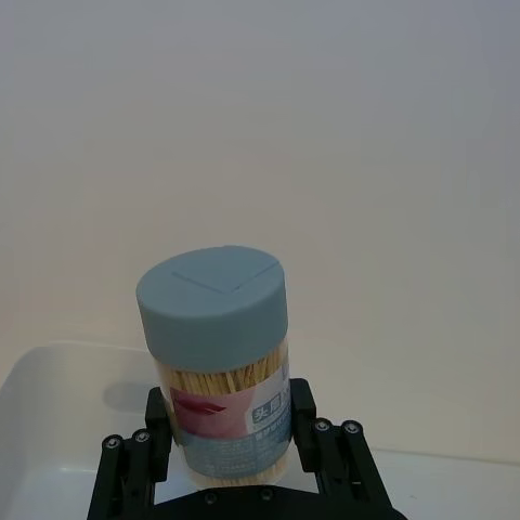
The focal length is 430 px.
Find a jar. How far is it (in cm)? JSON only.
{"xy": [213, 302], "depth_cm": 11.5}
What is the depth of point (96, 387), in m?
0.317
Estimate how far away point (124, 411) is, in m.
0.329
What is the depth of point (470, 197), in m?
0.319
